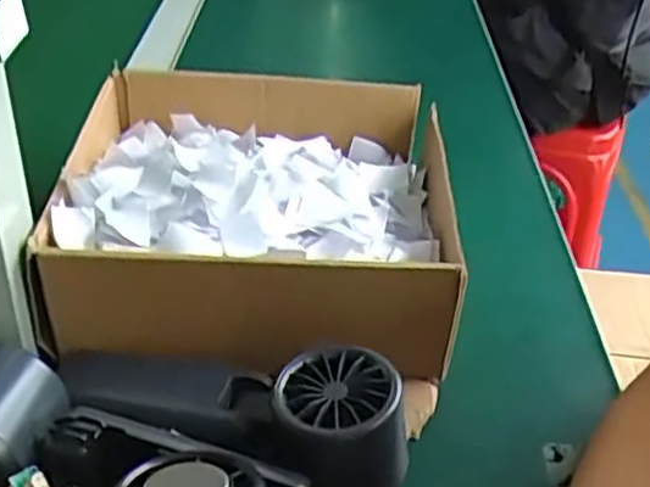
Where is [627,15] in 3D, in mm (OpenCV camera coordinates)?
(452, -339, 1249)

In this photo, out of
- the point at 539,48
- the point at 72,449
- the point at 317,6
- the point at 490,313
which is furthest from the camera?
the point at 539,48

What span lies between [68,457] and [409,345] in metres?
0.17

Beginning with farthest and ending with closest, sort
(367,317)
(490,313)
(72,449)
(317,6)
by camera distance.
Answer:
(317,6) > (490,313) > (367,317) > (72,449)

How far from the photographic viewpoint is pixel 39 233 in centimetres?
37.4

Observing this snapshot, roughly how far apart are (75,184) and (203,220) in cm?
6.9

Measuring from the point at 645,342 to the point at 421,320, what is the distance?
81.0 cm

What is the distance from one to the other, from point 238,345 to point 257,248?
48mm

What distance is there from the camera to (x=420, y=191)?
501 millimetres

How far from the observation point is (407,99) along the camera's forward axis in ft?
1.75

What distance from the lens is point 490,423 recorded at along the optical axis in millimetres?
395

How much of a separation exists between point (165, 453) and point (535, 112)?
1.11 m

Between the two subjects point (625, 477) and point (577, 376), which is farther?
point (577, 376)

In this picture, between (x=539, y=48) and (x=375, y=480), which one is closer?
(x=375, y=480)

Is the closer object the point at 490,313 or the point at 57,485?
the point at 57,485

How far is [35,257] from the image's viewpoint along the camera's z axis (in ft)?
1.19

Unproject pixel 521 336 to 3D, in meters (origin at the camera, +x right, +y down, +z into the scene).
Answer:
(0.110, 0.052, 0.450)

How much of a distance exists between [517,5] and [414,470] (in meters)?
1.27

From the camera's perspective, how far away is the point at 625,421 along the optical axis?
1.084 ft

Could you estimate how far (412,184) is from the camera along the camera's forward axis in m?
0.51

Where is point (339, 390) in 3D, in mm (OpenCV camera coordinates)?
(6, 60, 326)

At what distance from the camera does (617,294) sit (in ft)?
3.71

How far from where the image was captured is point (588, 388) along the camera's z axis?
1.336ft
